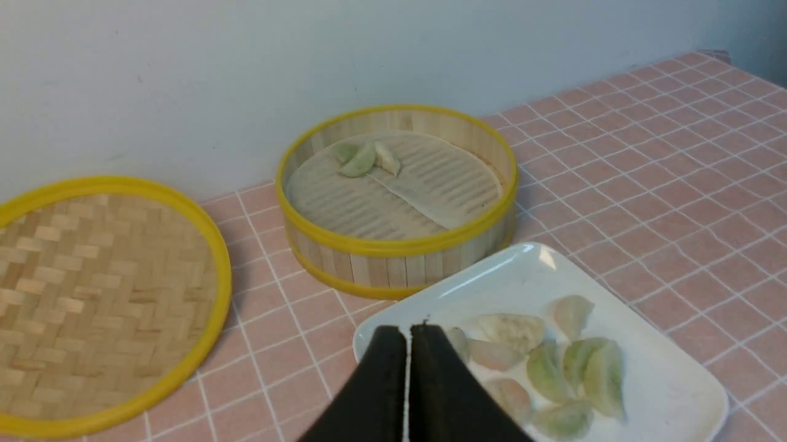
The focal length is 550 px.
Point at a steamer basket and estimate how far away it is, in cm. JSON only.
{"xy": [381, 264], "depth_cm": 51.9}
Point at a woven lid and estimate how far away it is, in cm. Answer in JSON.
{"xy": [107, 266], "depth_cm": 55.2}
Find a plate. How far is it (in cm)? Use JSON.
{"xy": [525, 277], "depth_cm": 54.7}
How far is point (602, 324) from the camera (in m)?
0.502
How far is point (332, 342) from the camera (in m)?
0.509
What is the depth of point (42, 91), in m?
0.531
